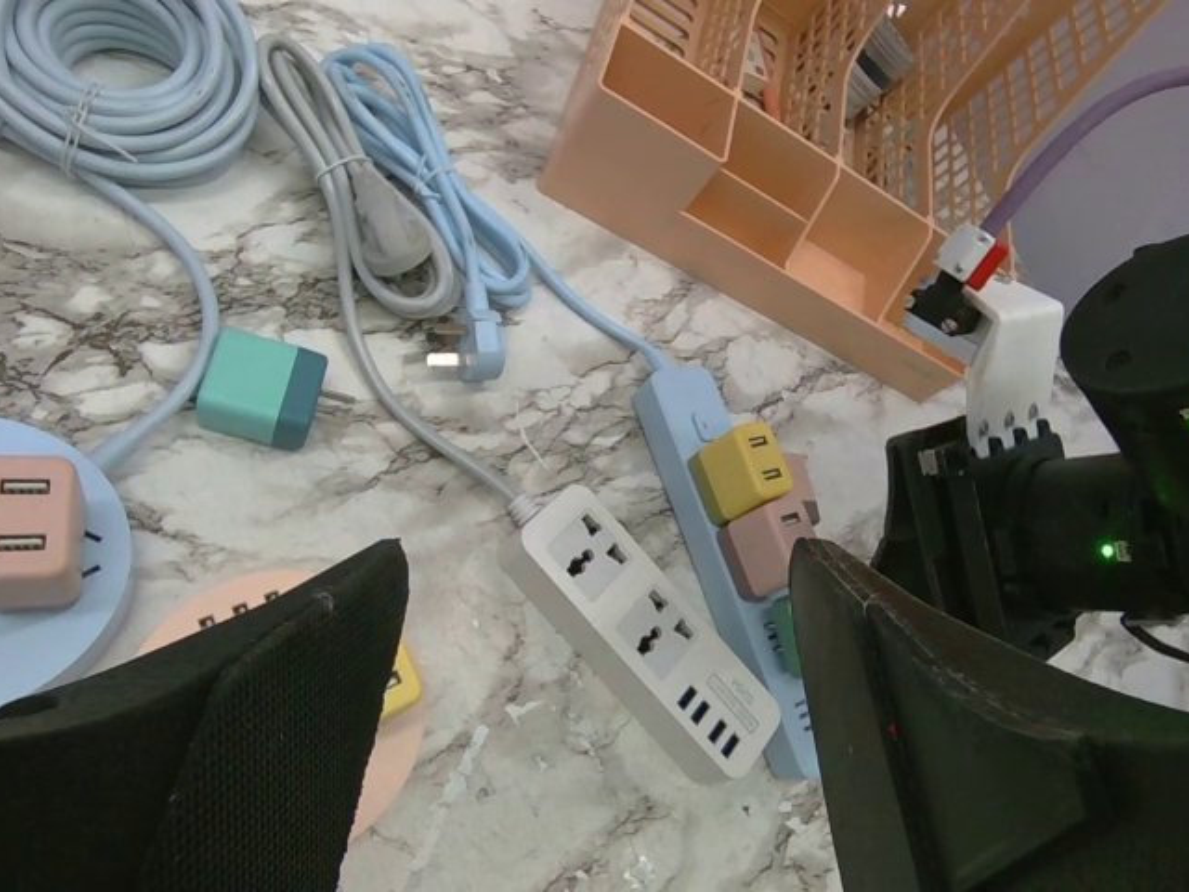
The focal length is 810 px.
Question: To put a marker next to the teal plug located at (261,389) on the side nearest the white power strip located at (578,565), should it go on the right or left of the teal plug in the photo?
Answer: Right

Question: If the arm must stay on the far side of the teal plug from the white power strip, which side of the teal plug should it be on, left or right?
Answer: Left

